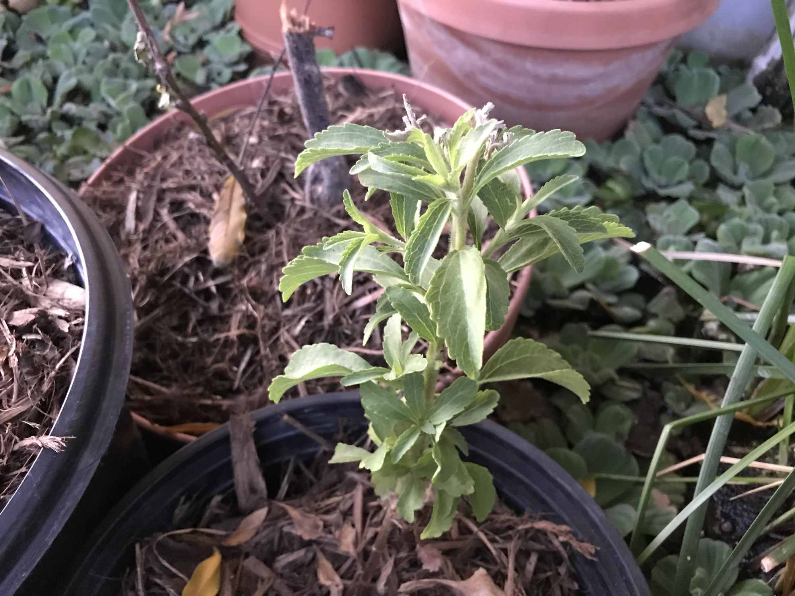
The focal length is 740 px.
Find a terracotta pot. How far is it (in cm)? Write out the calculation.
Pixel: (282, 84)
Edge pixels: (161, 116), (533, 211)
Size in pixels = √((533 - 161)² + (211 - 116)²) = 384 px
Physical size ≈ 29.0 cm
Distance from the camera = focal length · physical size / size in pixels = 740 · 29.0 / 384 = 55.9 cm
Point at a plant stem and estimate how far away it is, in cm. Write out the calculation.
Pixel: (667, 339)
Edge pixels: (588, 333), (741, 347)
Size in pixels = √((741 - 588)² + (347 - 333)²) = 154 px
Physical size ≈ 9.4 cm
Distance from the camera = focal length · physical size / size in pixels = 740 · 9.4 / 154 = 45.2 cm
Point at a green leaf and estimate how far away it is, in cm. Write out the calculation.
Pixel: (460, 306)
Edge pixels: (455, 251), (466, 375)
Size in pixels = √((466 - 455)² + (375 - 251)²) = 124 px
Physical size ≈ 4.7 cm
Distance from the camera = focal length · physical size / size in pixels = 740 · 4.7 / 124 = 28.0 cm
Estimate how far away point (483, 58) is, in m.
0.56
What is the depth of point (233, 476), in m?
0.42
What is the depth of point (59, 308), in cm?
38.9
